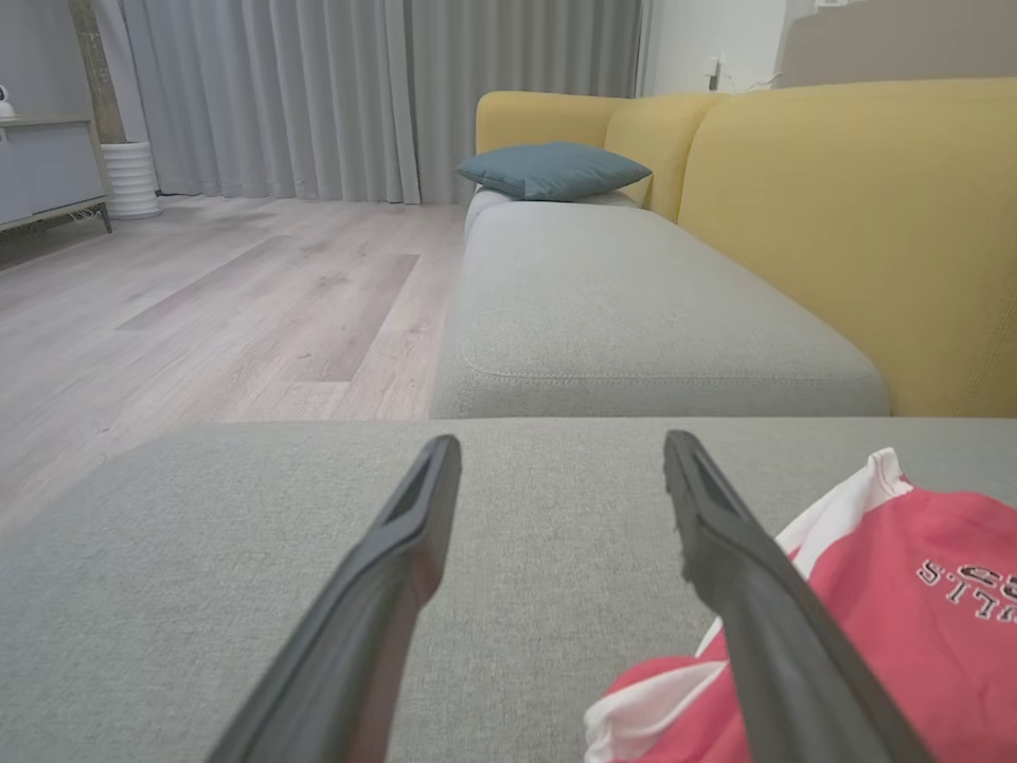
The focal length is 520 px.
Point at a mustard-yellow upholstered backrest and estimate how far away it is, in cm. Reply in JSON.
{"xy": [941, 233], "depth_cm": 60.8}
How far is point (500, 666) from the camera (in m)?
0.220
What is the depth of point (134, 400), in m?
1.095
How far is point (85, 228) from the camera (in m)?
2.415
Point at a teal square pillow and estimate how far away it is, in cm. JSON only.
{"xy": [551, 171], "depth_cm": 156.1}
